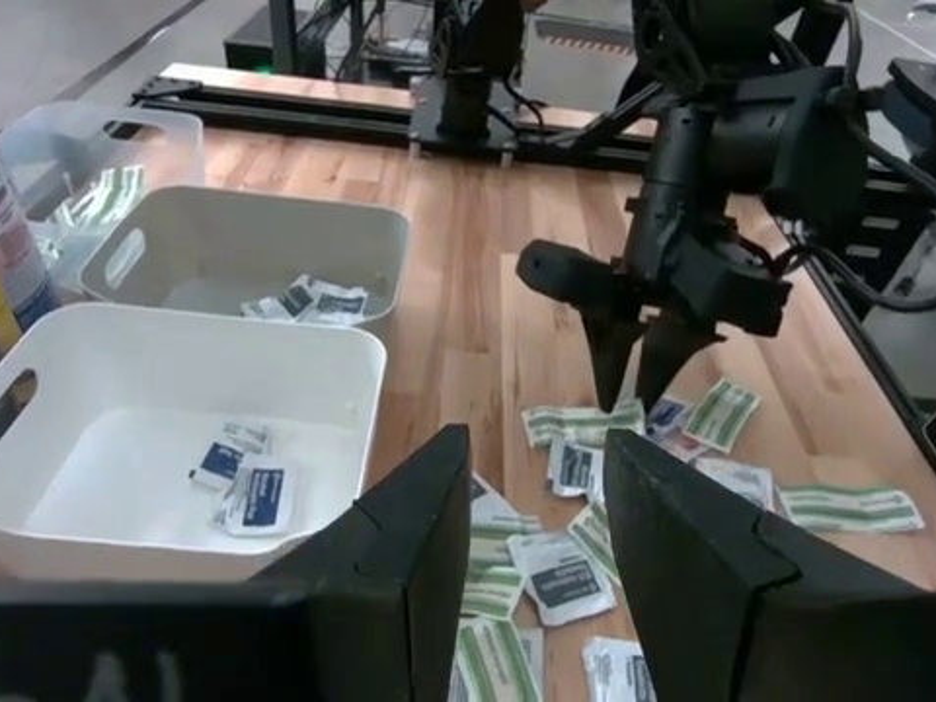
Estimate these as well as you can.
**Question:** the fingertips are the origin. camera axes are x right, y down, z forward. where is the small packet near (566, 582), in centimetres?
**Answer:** 3.3, 10.7, 24.1

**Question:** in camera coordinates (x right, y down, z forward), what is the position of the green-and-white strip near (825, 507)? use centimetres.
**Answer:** 22.1, 10.0, 41.2

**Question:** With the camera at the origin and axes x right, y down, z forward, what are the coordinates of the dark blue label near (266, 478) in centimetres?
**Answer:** -13.0, 7.1, 36.8

